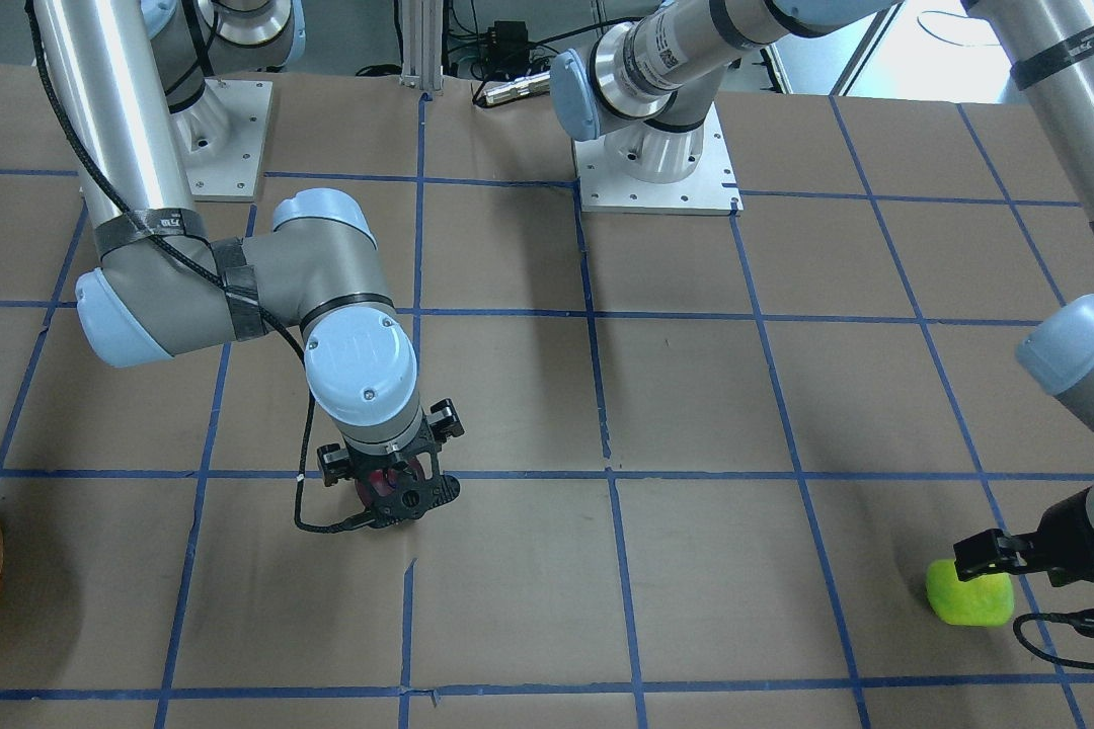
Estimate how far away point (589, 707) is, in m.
0.735
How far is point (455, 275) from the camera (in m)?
1.001
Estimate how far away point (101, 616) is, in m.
0.756
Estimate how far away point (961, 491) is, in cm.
87.3
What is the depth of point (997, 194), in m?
1.131
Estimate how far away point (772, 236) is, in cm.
107.2
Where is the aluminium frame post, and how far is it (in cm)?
(421, 57), 114.5 cm
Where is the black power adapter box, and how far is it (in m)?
(503, 49), 2.239 m
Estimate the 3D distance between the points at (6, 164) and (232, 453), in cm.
62.5
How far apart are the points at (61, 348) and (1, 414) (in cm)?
10.6
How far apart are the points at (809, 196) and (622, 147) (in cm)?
30.8
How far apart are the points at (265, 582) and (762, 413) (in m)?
0.646
